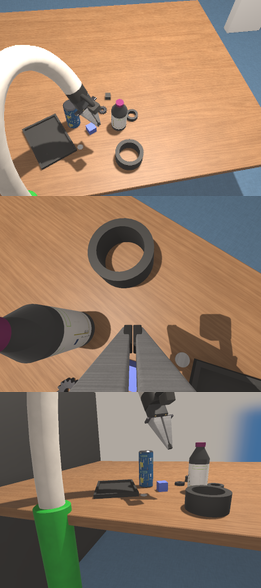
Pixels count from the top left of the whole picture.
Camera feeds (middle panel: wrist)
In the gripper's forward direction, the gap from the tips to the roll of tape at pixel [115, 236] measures 18 centimeters.
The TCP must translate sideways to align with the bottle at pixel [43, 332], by 9 centimeters to the left.
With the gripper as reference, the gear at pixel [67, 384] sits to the left.
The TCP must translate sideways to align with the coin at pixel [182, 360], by 8 centimeters to the right.
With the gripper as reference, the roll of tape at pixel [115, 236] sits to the left.
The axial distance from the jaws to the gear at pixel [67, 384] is 9 centimeters.
